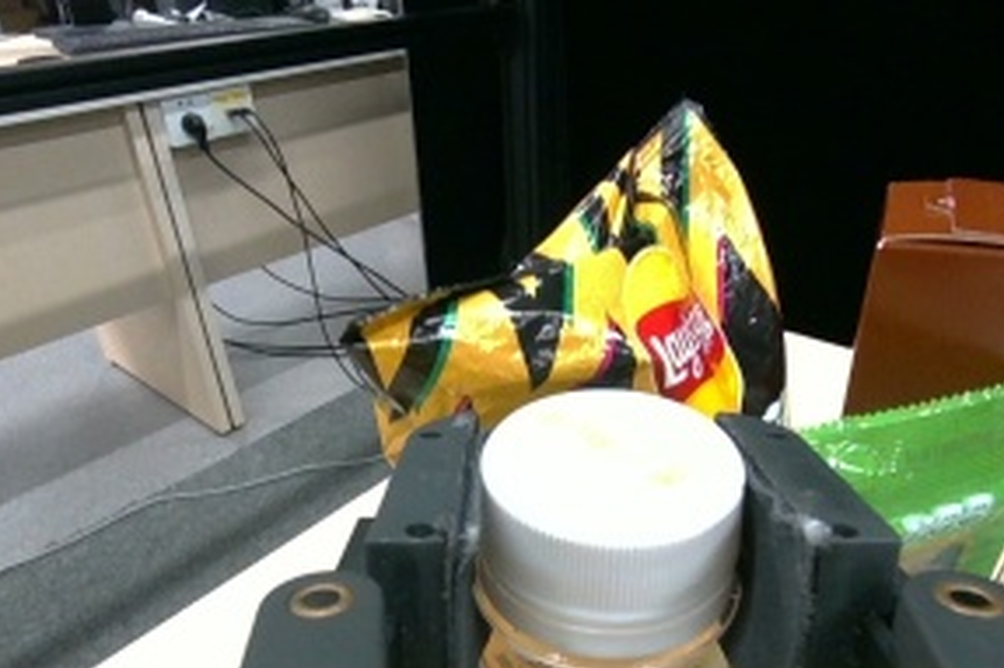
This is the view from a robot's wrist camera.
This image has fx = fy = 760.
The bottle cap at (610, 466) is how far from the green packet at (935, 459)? About 13.8 centimetres.
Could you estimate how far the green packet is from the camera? About 19.0 centimetres.
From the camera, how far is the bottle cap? About 8.8 centimetres.
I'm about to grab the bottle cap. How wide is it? About 2.8 centimetres.
